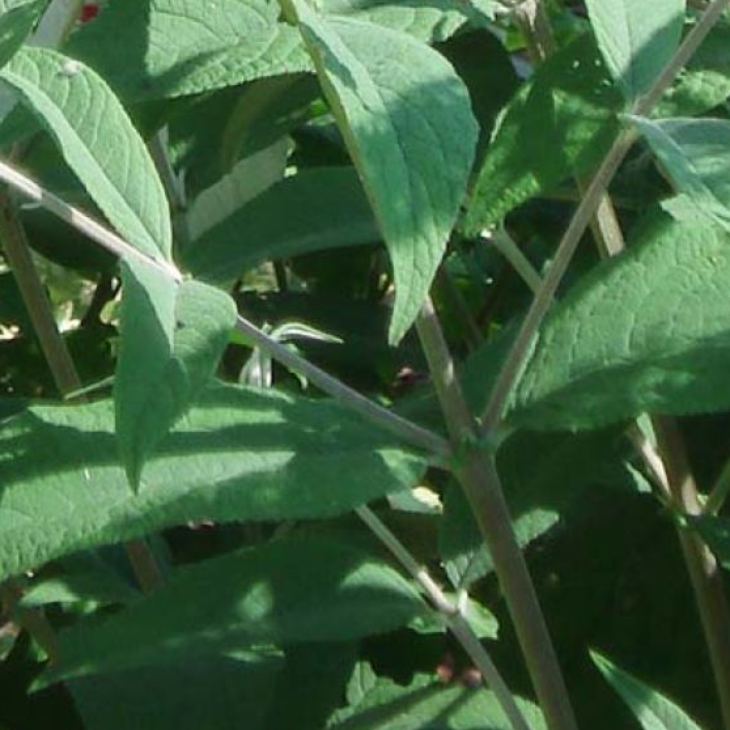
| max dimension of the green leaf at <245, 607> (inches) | 5.6 |
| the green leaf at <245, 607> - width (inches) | 1.5 |
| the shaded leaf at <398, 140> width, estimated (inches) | 1.7 |
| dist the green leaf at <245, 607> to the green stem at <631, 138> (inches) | 10.5 |
